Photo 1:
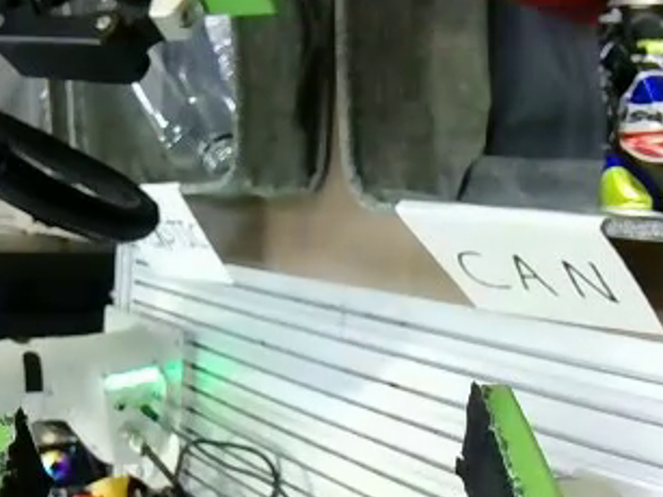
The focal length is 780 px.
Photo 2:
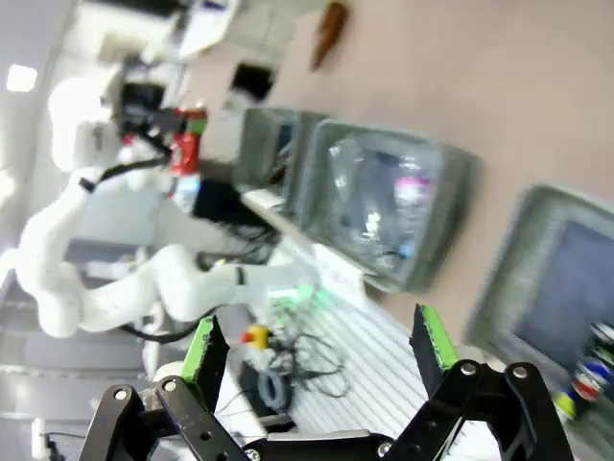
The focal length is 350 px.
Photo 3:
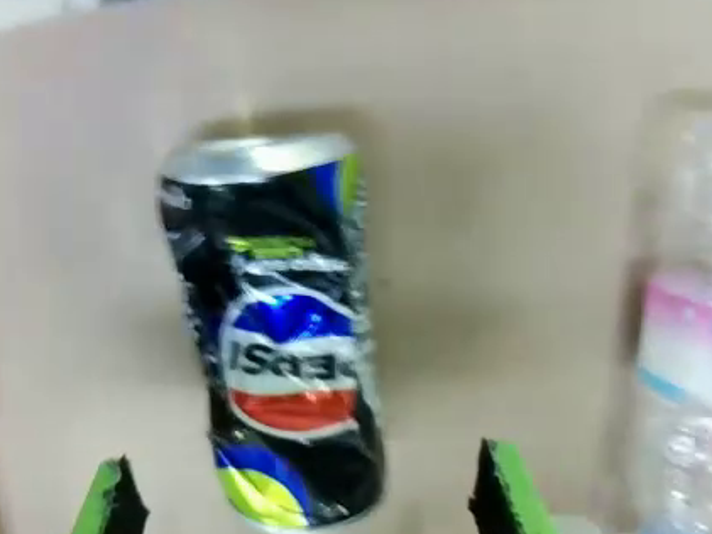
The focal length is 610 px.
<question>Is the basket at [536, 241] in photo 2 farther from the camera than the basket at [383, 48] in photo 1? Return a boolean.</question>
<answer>False</answer>
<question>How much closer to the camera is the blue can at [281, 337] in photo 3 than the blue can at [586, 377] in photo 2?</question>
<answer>115 mm.</answer>
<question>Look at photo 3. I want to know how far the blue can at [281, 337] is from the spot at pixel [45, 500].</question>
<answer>141 mm.</answer>
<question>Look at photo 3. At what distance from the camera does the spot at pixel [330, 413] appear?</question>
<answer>160 mm.</answer>
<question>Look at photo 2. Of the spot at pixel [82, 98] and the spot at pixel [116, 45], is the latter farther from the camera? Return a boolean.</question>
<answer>True</answer>
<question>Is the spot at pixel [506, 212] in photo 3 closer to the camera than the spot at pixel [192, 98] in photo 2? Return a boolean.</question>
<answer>True</answer>
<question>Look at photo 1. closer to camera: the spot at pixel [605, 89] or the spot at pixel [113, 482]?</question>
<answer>The spot at pixel [605, 89].</answer>
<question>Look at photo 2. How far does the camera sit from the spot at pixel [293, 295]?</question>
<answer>1003 mm.</answer>
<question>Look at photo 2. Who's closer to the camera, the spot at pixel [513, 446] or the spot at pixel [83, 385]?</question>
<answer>The spot at pixel [513, 446].</answer>
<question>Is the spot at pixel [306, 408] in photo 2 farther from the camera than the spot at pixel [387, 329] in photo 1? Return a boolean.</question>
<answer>True</answer>
